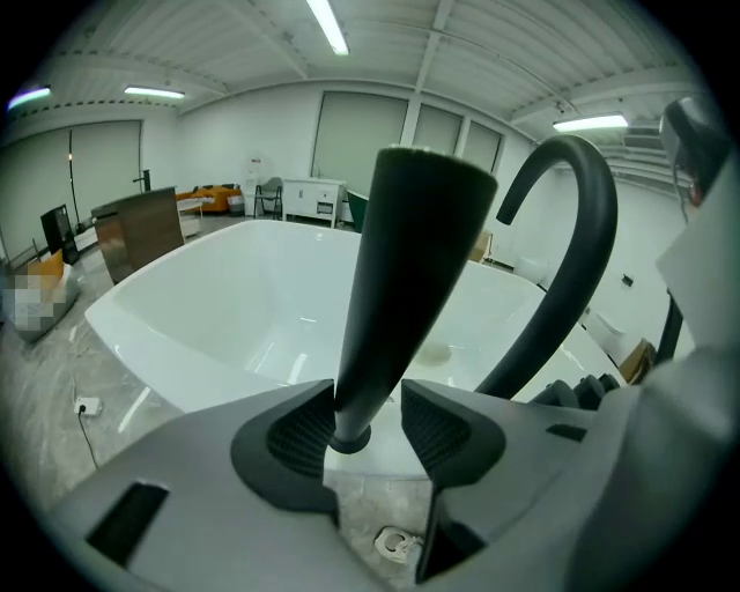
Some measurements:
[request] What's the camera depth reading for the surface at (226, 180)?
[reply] The surface at (226, 180) sits about 2.80 m away.
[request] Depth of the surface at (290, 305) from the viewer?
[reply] The surface at (290, 305) sits about 0.80 m away.
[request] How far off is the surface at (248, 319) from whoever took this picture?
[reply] Roughly 0.62 m from the viewpoint.
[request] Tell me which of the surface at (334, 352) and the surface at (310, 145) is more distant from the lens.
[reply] I'd go with the surface at (310, 145).
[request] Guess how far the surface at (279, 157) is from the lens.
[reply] 2.66 m or so.
